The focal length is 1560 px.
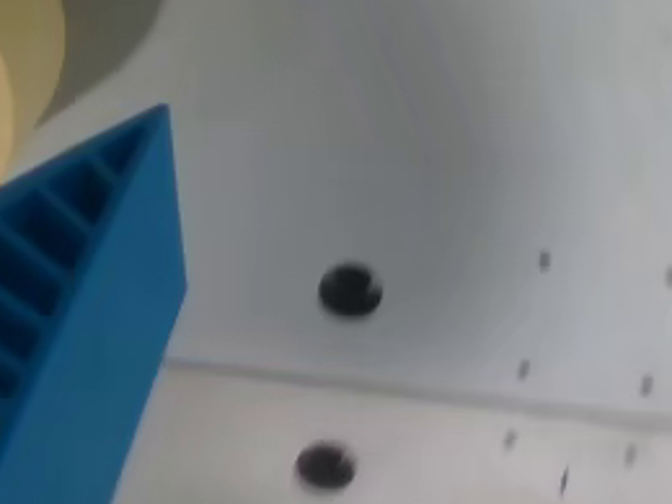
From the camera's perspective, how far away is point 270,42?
40.6 centimetres

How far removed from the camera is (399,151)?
41.9 centimetres

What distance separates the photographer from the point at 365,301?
1.453 feet

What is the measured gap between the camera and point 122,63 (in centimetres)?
41.3

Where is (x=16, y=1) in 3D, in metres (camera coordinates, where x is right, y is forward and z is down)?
(-0.076, 0.379, -0.060)

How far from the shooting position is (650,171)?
415 mm

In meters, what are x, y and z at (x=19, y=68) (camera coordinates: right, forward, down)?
(-0.074, 0.375, -0.043)

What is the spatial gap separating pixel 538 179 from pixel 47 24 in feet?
0.438

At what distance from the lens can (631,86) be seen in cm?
40.4

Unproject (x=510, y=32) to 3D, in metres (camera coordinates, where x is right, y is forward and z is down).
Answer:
(0.045, 0.399, -0.057)

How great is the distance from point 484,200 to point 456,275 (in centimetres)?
2.5

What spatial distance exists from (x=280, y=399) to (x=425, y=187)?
0.081 metres

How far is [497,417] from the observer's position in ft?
1.502

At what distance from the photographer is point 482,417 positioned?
1.503ft

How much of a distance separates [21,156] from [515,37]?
13.6 centimetres

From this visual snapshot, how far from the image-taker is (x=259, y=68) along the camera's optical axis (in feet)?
1.346

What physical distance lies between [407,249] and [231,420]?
0.251 ft
